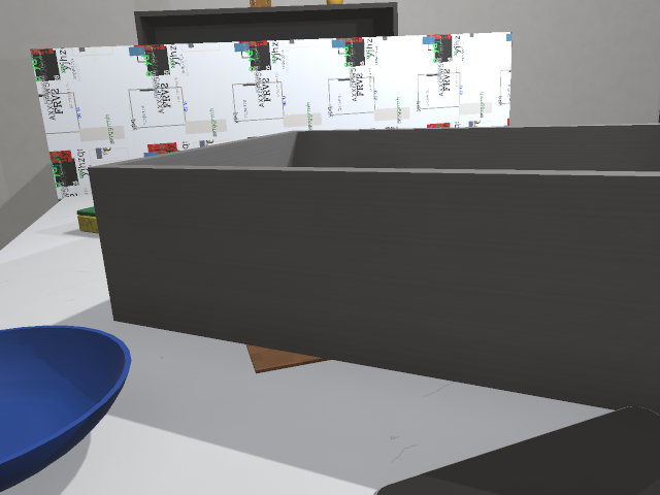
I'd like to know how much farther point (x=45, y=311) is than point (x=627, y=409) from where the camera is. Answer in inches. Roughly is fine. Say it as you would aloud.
Eight inches
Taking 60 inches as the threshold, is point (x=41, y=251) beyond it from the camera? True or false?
False
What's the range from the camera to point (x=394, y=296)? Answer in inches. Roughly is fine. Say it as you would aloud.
Thirteen inches
